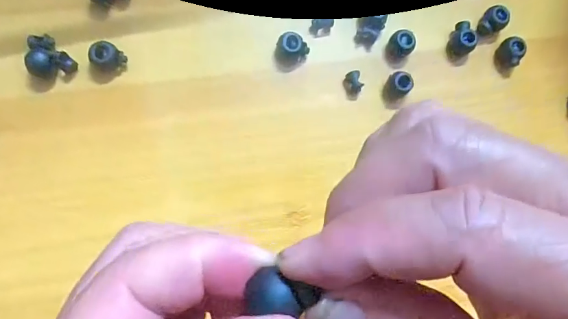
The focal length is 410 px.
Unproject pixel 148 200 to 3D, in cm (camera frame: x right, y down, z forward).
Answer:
(-7.8, 2.4, 23.7)

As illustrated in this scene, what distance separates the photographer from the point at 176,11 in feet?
0.812

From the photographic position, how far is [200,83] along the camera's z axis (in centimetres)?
24.5

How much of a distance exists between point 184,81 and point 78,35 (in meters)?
0.080

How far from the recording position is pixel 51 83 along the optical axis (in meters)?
0.231

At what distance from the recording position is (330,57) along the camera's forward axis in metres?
0.256

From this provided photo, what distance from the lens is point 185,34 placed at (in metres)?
0.246

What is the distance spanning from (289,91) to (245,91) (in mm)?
27

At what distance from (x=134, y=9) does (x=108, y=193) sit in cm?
10.9

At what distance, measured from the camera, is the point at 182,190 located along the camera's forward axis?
9.37 inches

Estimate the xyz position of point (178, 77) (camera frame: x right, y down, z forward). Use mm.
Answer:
(-63, -48, 243)

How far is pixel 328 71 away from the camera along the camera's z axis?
255mm

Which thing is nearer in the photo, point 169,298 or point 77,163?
point 169,298

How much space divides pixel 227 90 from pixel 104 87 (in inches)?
2.76

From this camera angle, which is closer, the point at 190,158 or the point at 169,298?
the point at 169,298

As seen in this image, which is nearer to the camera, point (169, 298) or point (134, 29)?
point (169, 298)

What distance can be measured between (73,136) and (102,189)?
3.5cm

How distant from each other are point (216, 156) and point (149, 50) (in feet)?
0.243

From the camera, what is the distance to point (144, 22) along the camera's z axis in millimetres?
244

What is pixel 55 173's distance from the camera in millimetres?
232

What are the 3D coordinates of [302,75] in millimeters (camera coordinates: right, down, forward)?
(11, -51, 251)
